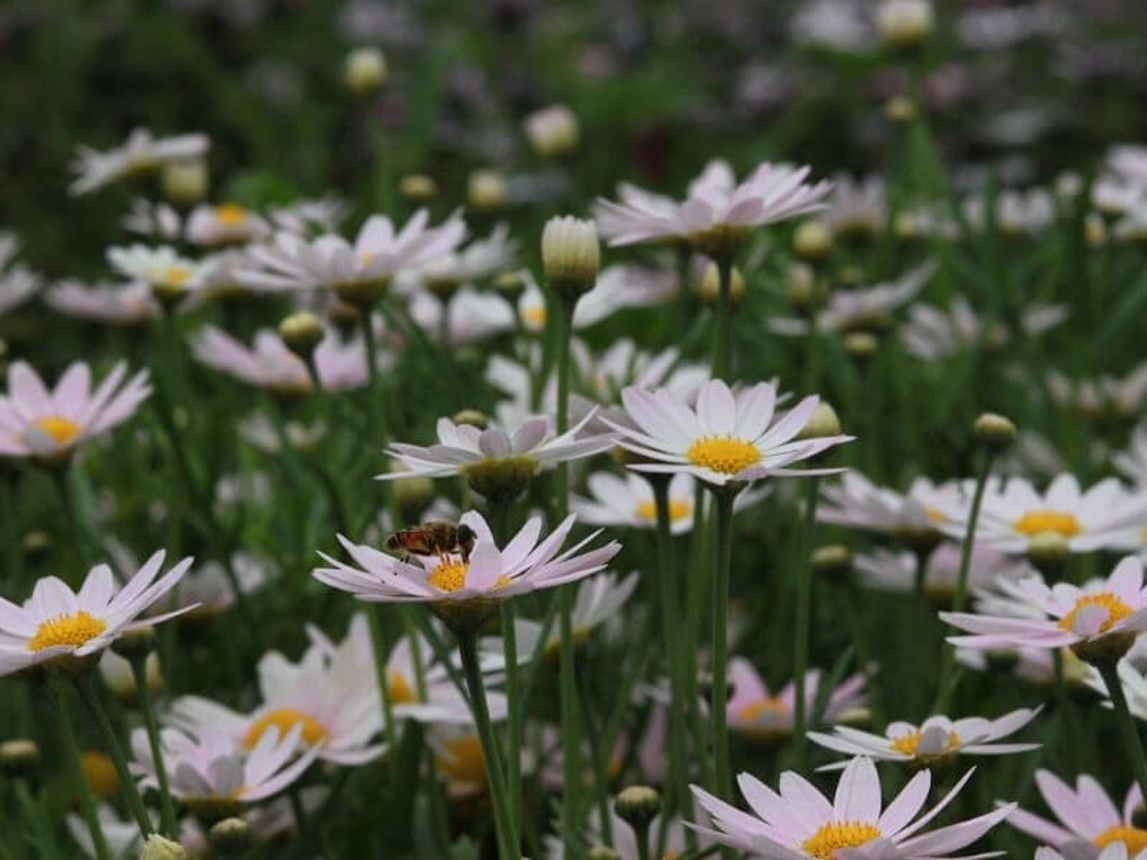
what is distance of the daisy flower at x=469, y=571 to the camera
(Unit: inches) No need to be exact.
It's 18 in away.
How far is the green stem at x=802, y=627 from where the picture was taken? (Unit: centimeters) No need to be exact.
It's 54 cm away.
